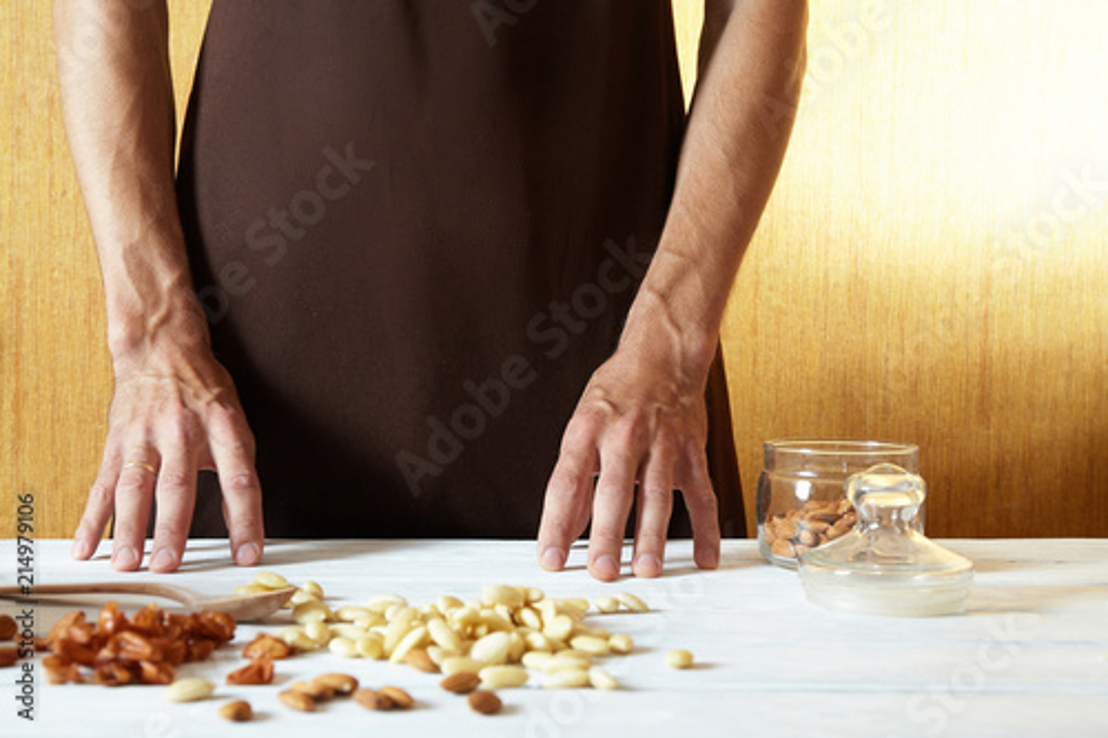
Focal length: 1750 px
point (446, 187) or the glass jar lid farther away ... Point (446, 187).
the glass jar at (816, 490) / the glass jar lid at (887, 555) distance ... 0.12 metres.
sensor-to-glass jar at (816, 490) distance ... 1.18 metres.
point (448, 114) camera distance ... 1.42 metres.
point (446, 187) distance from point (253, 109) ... 0.18 metres.
